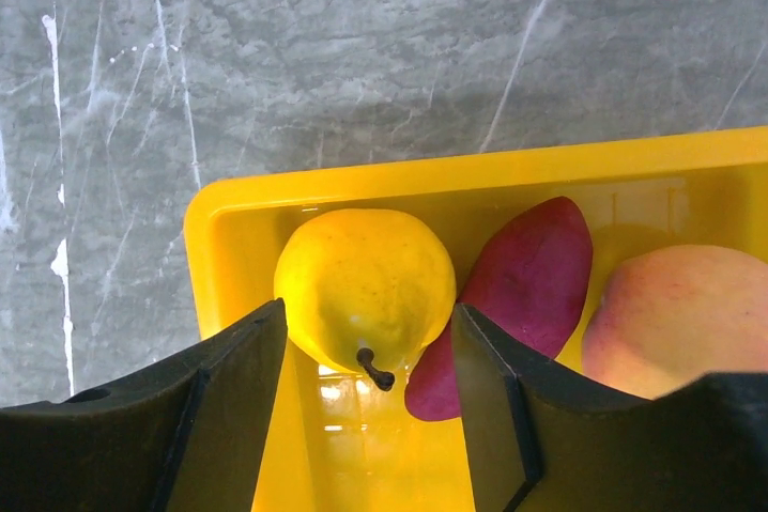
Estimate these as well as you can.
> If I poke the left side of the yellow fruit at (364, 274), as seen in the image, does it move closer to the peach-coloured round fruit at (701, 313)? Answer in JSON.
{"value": "yes"}
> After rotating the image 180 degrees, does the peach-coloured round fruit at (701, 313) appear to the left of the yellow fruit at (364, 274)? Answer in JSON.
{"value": "yes"}
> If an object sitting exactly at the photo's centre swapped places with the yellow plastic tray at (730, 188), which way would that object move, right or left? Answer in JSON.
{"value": "right"}
